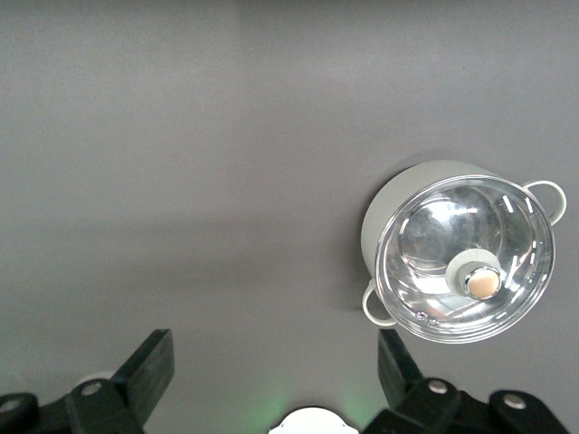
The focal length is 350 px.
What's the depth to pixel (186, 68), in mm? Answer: about 534 millimetres
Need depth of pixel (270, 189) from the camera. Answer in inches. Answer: about 23.0 inches
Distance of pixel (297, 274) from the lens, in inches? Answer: about 24.6 inches
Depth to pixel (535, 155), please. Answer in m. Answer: about 0.554 metres
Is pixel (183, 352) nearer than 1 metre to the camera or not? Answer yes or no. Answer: yes
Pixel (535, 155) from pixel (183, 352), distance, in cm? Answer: about 71.2 centimetres
